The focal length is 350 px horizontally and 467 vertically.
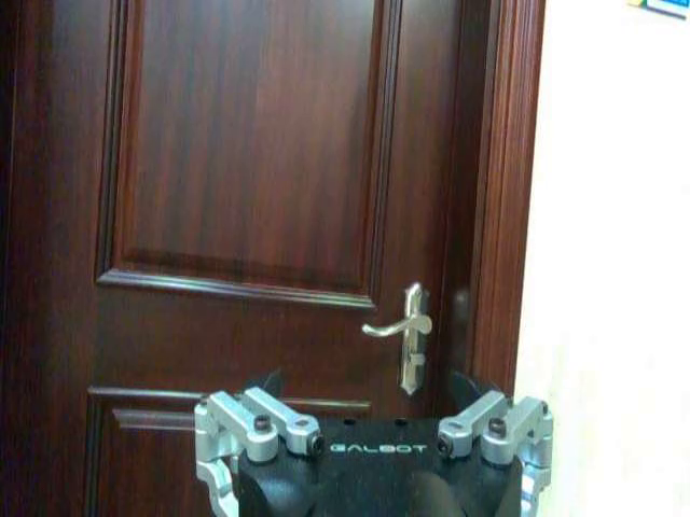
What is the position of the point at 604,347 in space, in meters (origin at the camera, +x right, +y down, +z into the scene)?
(0.403, 0.108, 0.554)

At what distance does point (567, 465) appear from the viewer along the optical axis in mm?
545

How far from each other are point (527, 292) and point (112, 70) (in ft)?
2.21

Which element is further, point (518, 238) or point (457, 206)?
point (457, 206)

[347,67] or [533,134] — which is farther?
[347,67]

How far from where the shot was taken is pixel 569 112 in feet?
1.79

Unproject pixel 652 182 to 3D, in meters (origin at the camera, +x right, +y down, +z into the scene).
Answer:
(0.490, -0.090, 0.568)

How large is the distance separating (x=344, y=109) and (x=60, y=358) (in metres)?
0.52

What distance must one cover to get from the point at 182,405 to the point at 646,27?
2.817 feet

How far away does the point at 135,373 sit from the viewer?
1.724ft

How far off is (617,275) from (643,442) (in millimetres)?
209

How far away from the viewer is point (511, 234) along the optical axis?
50.7 cm

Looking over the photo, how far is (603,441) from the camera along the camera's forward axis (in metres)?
0.55

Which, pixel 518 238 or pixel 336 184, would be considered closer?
pixel 518 238

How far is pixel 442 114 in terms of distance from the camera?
1.998 ft

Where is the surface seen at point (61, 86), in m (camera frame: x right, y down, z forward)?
(-0.421, -0.186, 0.510)

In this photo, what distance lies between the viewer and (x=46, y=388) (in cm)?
50.8

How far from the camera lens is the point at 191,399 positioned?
537 mm

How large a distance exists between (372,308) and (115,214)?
40.9cm

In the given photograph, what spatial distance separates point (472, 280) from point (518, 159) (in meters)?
0.15

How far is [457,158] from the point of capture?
0.59m
